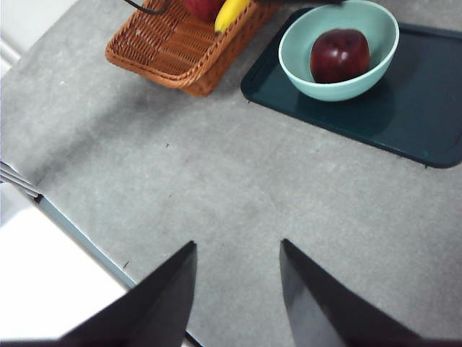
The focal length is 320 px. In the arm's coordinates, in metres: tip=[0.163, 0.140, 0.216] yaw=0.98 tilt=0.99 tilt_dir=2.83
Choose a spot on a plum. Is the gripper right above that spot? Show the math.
Plum: pixel (339, 56)
Spot straight below the gripper: (321, 322)
Offset right in the picture: about 0.057 m
Offset up in the picture: about 0.235 m
Picture right, in the arm's axes = (cos(yaw), sin(yaw)) = (cos(0.98), sin(0.98)) = (0.557, 0.830)
Picture up, in the arm's axes = (-sin(yaw), cos(yaw)) = (-0.830, 0.557)
Move = offset right * picture right + offset up * picture up = 0.057 * (0.557, 0.830) + 0.235 * (-0.830, 0.557) = (-0.163, 0.178) m
Goal = tip + move = (0.163, 0.140) + (-0.163, 0.178) = (0.000, 0.318) m
Distance to move = sqrt((-0.163)^2 + 0.178^2) = 0.241 m
Lined up (within 0.02 m)? 0.241 >= 0.02, so no
